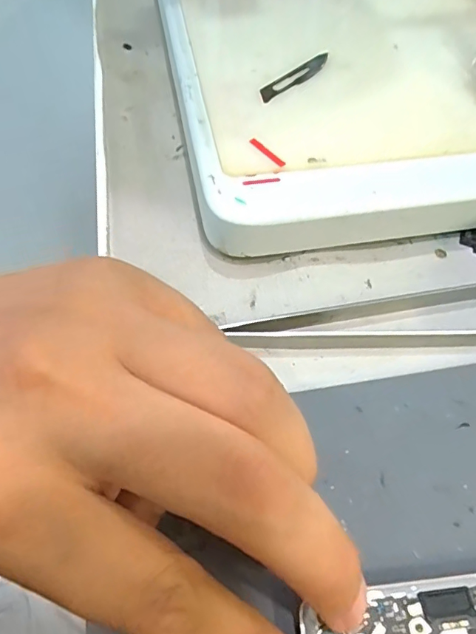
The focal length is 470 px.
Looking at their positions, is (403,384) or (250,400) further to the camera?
(403,384)

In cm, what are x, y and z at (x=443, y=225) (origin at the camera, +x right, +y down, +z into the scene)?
(8.1, -3.6, 18.5)

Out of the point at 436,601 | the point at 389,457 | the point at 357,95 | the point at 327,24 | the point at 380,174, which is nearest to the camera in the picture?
the point at 436,601

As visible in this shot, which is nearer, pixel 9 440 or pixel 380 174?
pixel 9 440

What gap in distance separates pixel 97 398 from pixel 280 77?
0.560 feet

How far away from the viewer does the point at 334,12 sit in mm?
232

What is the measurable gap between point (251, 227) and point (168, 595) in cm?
11.5

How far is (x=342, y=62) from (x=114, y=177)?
0.379 ft

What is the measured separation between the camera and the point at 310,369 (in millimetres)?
161

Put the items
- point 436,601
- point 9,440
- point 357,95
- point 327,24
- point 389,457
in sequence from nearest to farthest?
point 9,440
point 436,601
point 389,457
point 357,95
point 327,24

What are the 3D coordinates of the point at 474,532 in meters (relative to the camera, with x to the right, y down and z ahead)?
(0.065, 0.059, 0.129)

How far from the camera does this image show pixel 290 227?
168mm

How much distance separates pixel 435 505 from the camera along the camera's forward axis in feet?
0.434

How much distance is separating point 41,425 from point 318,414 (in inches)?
3.34

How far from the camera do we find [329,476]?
13.5 cm

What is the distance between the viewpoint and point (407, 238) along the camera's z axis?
190mm

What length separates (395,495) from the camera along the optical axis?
13.3 cm

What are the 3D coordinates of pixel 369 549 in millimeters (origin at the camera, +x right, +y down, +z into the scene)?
(35, 62, 125)

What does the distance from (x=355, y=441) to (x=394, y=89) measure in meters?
0.156

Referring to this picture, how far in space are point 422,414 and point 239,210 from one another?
9.1 centimetres

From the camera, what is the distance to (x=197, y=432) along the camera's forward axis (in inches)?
3.42

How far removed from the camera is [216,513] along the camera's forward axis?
82mm

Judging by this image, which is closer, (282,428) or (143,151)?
(282,428)
